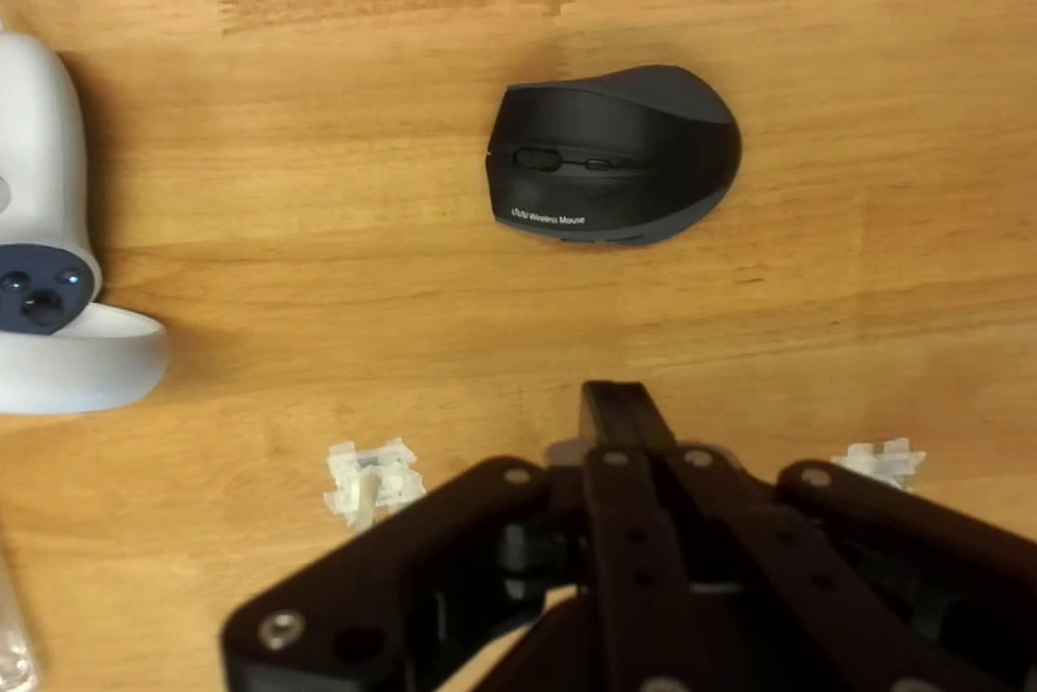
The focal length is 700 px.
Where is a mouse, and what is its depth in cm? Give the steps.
Location: (614, 145)
Opposite edges: (488, 178), (740, 141)
Apparent size = √((740 − 488)² + (178 − 141)²) = 255 px
Physical size ≈ 10.0 cm
Distance from the camera = focal length × physical size / apparent size = 700 × 10.0 / 255 = 27.5 cm
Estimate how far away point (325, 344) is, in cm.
32.1
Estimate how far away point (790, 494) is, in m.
0.12
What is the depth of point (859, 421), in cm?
34.9
